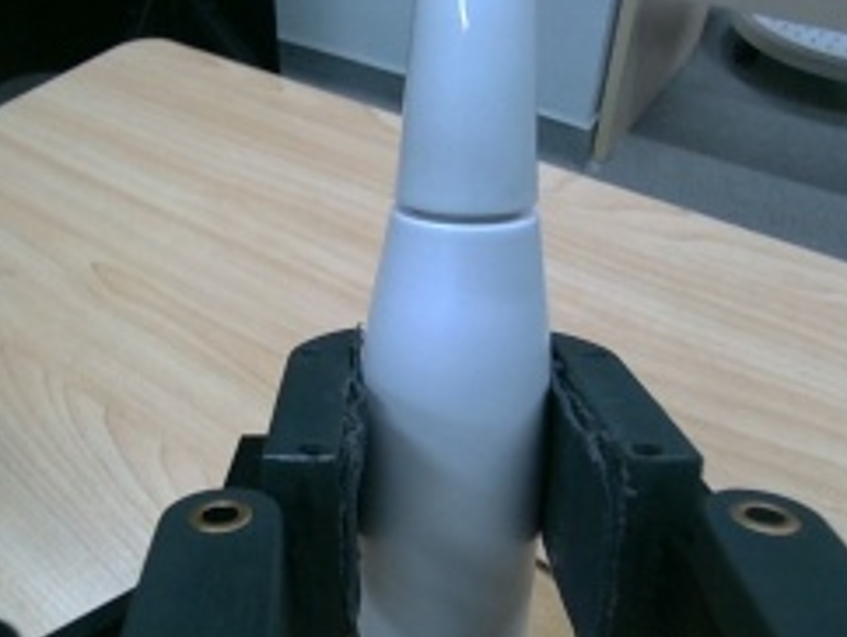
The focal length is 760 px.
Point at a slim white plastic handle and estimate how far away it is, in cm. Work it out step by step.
Pixel: (453, 362)
Endpoints: (362, 345), (547, 348)
Size in the image = √((547 − 362)² + (348 − 345)²) = 185 px
True size ≈ 2.2 cm
Depth = focal length × true size ÷ size in the image = 760 × 2.2 ÷ 185 = 9.0 cm
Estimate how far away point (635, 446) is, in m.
0.075
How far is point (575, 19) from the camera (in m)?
1.281
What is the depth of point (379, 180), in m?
0.384
